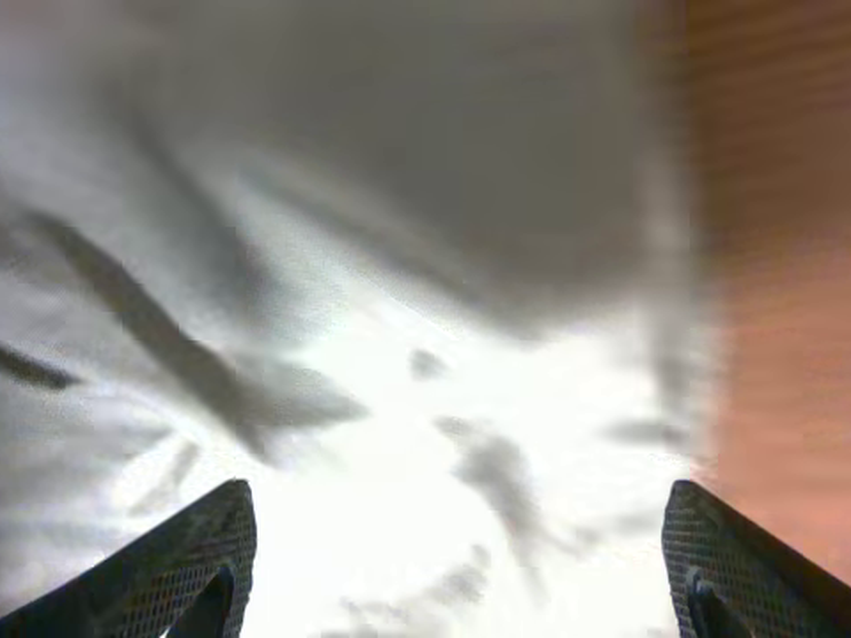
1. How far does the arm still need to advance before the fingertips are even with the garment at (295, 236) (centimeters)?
3.9
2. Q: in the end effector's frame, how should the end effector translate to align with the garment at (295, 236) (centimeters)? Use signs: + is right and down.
(-3.2, -3.8)
